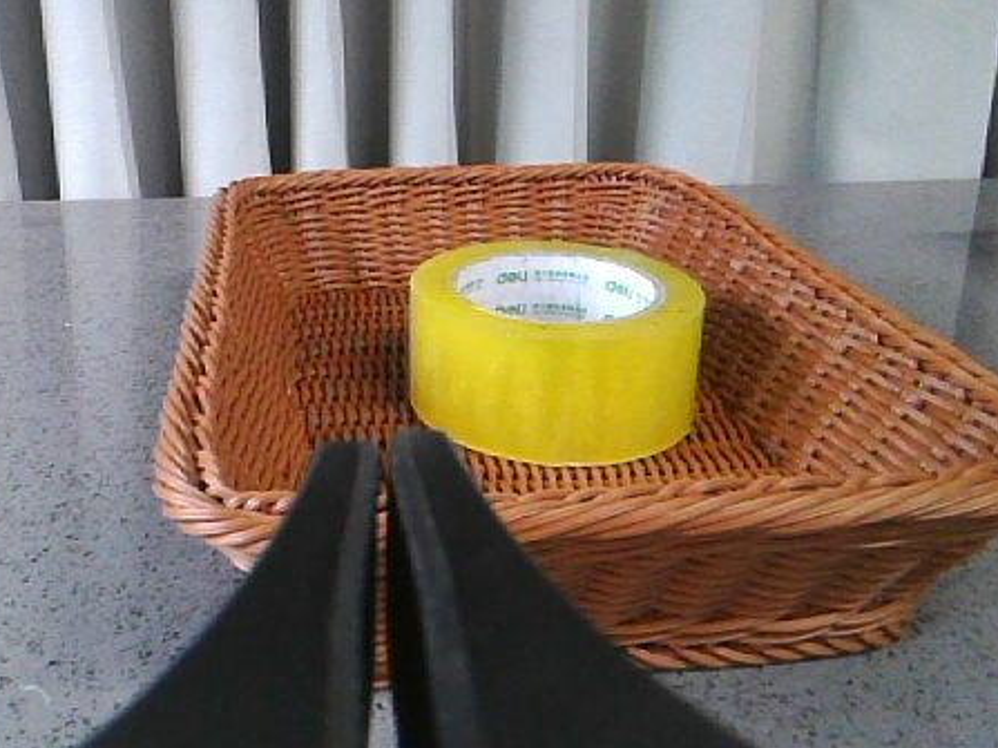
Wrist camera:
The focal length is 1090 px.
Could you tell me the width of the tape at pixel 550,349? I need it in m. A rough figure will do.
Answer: Roughly 0.11 m
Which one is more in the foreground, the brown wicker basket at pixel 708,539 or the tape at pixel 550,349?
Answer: The brown wicker basket
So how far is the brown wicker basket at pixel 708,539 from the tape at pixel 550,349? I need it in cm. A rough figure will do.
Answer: Roughly 12 cm
